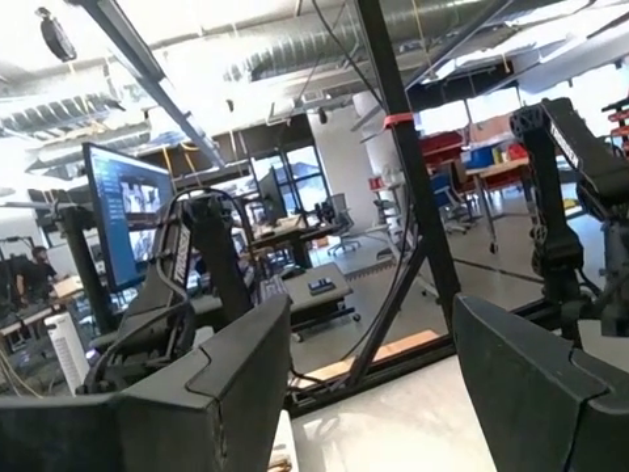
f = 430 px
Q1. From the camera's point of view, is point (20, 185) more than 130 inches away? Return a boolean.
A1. True

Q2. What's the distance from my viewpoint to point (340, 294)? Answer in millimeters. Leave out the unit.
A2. 1274

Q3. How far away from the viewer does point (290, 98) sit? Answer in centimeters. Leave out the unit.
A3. 543.7

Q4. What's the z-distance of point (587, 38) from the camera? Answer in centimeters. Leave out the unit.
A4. 484.7

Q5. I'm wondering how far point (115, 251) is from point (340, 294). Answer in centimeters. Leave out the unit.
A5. 65.7

